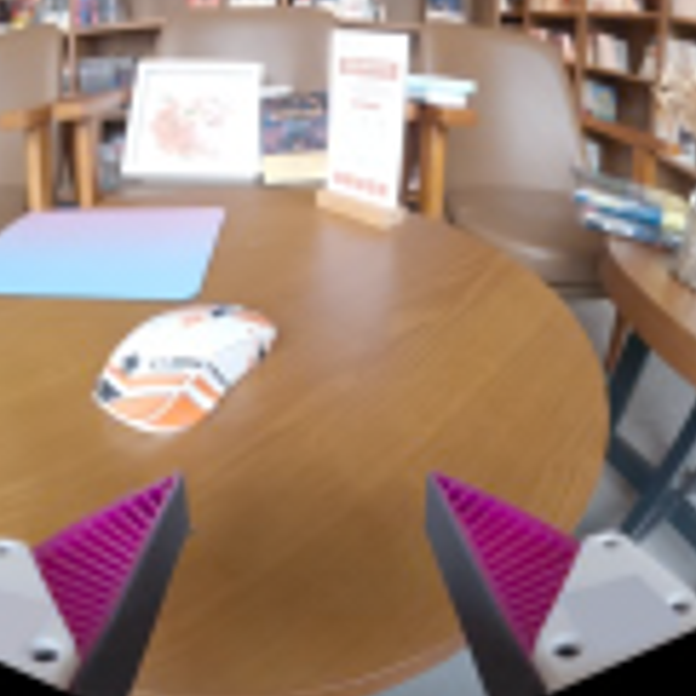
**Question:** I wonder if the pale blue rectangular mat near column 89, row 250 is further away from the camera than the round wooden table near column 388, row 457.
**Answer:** Yes.

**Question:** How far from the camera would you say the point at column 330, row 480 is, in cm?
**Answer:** The point at column 330, row 480 sits about 25.2 cm away.

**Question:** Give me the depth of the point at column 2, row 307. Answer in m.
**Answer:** It's about 0.346 m away.

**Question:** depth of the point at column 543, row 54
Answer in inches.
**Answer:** It's 43.0 in away.

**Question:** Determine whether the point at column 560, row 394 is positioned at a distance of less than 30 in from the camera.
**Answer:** Yes.

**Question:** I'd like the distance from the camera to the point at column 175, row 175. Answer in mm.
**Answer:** It's about 949 mm away.

